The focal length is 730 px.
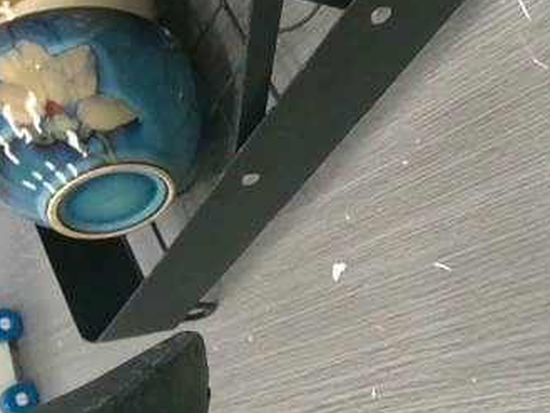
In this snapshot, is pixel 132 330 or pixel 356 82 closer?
pixel 356 82

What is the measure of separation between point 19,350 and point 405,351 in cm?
42.7

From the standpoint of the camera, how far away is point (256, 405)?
0.412m

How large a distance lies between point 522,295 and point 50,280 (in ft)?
1.371

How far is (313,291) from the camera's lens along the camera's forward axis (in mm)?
373

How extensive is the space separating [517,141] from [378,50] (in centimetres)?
6.6

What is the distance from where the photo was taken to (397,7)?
272mm

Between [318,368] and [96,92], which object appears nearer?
[96,92]

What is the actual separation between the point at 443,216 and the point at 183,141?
140mm

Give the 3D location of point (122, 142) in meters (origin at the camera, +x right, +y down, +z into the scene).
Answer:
(-0.067, -0.028, 0.352)

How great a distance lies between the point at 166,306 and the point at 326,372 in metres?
0.097

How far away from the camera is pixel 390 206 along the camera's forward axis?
0.332 m

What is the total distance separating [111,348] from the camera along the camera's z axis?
534 mm

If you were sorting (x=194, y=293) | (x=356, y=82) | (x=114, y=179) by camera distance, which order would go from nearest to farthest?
(x=356, y=82)
(x=114, y=179)
(x=194, y=293)

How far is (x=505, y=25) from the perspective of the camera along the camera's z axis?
28.4cm

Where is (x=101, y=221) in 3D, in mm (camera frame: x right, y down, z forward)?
(-83, 8, 381)

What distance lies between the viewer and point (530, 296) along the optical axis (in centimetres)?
27.6

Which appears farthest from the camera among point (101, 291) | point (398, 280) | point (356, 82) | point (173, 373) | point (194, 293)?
point (101, 291)

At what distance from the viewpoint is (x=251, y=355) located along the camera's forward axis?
0.414 m

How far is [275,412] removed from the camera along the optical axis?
0.400 metres

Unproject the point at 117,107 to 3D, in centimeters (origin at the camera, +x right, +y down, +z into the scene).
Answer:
(-6.8, -4.4, 35.1)

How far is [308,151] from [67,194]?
112 mm
